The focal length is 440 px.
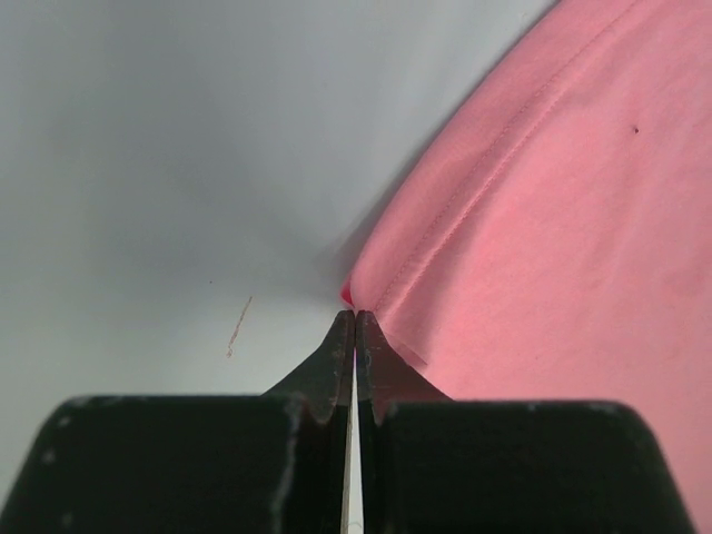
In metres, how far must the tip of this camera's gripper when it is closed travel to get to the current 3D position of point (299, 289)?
0.023

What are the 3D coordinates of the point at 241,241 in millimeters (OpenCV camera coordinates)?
(-38, -9, 140)

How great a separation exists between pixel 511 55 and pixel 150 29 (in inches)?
4.22

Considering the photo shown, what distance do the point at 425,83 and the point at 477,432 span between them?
0.127 metres

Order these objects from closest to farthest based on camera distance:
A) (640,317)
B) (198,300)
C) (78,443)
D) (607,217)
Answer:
(78,443), (198,300), (607,217), (640,317)

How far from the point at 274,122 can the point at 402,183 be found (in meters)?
0.047

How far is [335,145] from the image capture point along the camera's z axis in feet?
0.449

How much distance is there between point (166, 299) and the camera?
5.55 inches

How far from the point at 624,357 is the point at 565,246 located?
0.086 m

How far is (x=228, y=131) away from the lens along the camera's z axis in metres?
0.126

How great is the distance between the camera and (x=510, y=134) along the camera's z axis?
0.150 metres

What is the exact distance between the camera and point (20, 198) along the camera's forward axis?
0.118 meters

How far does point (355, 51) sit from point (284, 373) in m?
0.114

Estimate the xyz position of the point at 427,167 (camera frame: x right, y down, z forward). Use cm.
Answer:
(2.3, -3.5, 14.7)

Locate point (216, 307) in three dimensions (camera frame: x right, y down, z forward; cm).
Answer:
(-4.9, 1.3, 14.7)

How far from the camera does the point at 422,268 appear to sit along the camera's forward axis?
0.162 metres

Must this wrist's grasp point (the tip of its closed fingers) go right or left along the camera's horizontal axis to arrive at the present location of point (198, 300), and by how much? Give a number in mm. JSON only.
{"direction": "left", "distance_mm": 52}

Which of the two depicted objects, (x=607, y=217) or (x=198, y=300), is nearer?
(x=198, y=300)

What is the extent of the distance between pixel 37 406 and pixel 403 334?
129mm

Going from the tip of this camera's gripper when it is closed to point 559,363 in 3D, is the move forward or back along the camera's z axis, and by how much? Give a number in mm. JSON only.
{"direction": "forward", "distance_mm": 59}

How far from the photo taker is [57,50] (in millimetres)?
107

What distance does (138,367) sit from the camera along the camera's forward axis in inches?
5.82

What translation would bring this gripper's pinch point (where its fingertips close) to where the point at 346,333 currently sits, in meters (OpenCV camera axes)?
(-0.002, 0.000, -0.028)

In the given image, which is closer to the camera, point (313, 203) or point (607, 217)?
point (313, 203)

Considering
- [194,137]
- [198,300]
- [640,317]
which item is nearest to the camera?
[194,137]

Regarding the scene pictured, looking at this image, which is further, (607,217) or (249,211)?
(607,217)

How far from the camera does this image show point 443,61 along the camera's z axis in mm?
136
